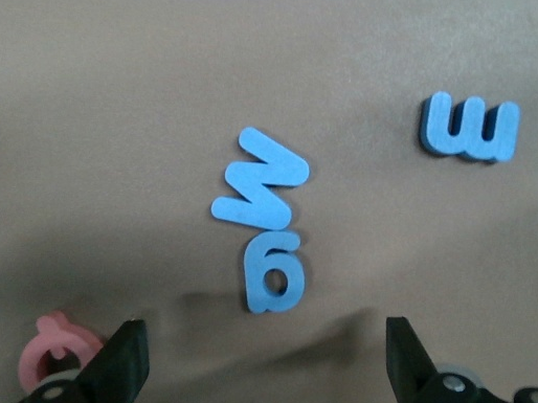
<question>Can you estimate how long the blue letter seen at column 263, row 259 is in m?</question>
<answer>Around 0.033m</answer>
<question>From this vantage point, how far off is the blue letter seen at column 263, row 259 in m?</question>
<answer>Around 0.164m</answer>
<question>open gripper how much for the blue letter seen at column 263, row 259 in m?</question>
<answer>Around 0.023m</answer>
